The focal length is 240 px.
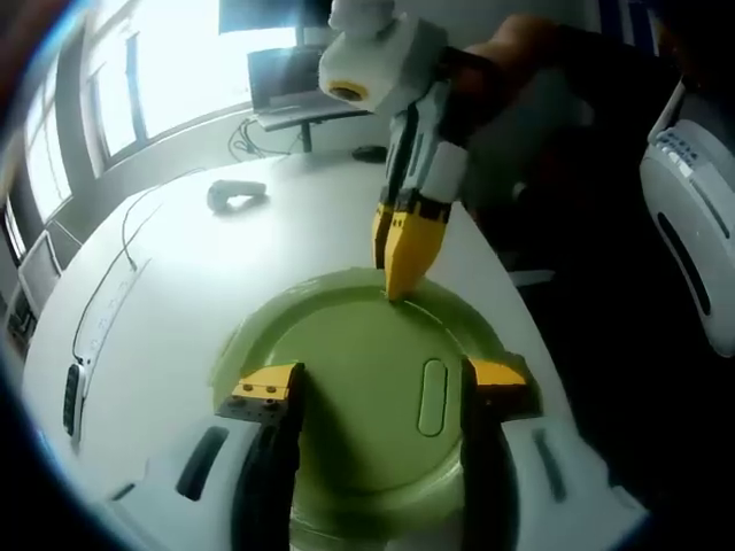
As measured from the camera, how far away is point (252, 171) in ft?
1.853

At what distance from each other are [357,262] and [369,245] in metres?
0.036

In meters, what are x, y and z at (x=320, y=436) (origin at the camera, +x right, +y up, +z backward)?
(-0.025, -0.082, -0.093)

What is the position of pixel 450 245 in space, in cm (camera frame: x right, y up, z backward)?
(10.3, 2.5, -31.5)

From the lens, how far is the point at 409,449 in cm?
8.9

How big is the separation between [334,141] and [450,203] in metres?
1.089

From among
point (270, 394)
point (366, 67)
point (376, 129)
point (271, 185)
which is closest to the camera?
point (270, 394)

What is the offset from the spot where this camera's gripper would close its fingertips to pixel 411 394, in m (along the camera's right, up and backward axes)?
(0.022, -0.017, 0.013)

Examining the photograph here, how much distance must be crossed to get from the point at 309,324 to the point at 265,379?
54 millimetres

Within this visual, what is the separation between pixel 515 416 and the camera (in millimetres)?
62

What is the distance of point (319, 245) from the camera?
0.317m

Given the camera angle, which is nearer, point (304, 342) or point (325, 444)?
point (325, 444)

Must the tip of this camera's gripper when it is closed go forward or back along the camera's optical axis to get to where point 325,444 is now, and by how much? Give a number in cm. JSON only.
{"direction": "back", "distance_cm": 3.5}

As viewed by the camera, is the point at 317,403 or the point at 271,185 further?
the point at 271,185

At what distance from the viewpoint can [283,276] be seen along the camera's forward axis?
0.898ft

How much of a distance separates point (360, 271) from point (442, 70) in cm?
14.2

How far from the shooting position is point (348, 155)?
2.001 feet

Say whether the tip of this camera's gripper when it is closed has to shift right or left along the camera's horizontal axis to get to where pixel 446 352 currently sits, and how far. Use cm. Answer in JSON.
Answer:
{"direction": "right", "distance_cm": 4.4}

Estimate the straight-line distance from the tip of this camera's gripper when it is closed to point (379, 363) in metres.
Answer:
0.007

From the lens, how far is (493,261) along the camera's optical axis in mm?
290

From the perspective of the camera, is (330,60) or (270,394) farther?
(330,60)

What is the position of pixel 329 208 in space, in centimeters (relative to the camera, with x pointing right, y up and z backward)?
(-7.4, 9.2, -39.1)

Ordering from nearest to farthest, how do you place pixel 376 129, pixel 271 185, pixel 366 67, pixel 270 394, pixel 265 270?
1. pixel 270 394
2. pixel 366 67
3. pixel 265 270
4. pixel 271 185
5. pixel 376 129

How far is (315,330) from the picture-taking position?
0.141 m

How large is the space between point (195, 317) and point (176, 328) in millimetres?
31

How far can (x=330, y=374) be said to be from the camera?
0.392 ft

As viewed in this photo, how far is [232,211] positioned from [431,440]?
1.527ft
